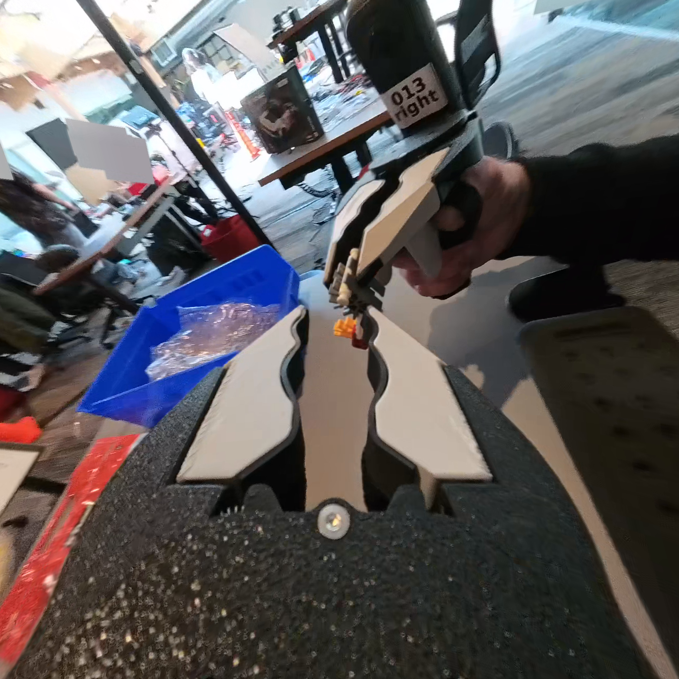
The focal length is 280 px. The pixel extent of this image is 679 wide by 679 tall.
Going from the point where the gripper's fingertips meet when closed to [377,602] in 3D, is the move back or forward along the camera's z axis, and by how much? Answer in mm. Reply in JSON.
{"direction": "back", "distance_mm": 110}

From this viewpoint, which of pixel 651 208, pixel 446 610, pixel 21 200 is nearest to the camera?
pixel 446 610

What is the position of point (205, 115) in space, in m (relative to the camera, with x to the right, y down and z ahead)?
(-2.142, -3.582, 4.547)

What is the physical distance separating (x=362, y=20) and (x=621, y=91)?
2473 millimetres

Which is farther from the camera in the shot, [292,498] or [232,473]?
[292,498]

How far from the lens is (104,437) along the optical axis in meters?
0.504

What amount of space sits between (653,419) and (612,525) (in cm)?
7.5

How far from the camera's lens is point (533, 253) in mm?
272

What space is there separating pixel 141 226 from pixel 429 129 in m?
2.459

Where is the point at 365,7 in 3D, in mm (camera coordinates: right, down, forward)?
(15, -191, 164)

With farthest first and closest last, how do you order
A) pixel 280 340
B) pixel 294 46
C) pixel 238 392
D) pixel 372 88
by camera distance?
1. pixel 294 46
2. pixel 372 88
3. pixel 280 340
4. pixel 238 392

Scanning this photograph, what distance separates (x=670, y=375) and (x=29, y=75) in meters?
7.210

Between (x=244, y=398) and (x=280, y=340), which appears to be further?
(x=280, y=340)

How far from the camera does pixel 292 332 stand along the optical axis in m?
0.112

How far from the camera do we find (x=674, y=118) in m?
1.332

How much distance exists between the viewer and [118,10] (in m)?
3.983

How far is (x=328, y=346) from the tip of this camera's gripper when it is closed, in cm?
24.3

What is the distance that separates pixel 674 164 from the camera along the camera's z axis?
218mm

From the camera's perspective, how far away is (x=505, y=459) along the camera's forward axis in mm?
66

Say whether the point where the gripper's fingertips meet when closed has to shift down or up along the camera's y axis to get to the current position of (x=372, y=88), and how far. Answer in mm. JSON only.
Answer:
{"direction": "up", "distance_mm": 1250}

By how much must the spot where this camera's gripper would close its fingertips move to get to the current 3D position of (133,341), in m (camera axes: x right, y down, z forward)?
(-0.348, 0.019, 0.330)

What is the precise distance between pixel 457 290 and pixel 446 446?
203 mm

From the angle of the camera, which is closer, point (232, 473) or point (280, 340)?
point (232, 473)

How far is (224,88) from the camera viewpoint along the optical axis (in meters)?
4.407

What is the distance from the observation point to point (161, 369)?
39.4 centimetres

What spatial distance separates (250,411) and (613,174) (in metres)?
0.324

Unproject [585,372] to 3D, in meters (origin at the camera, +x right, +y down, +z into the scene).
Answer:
(0.190, 0.026, 0.220)
